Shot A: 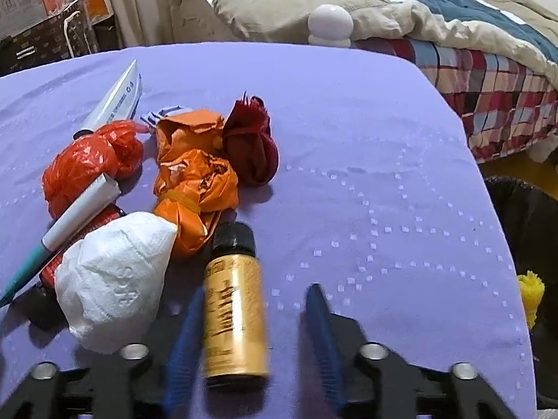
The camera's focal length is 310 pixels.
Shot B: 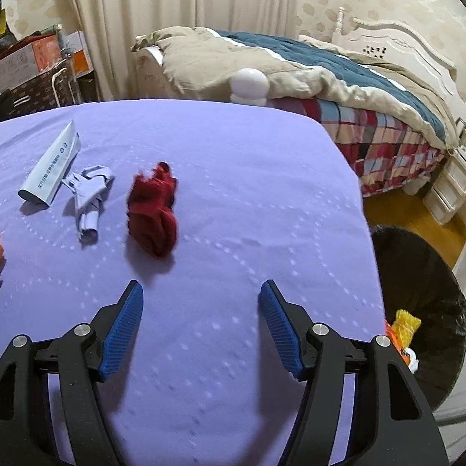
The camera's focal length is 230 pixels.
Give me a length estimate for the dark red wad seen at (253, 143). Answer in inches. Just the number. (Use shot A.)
1.9

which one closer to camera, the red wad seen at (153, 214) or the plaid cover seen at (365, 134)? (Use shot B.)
red wad

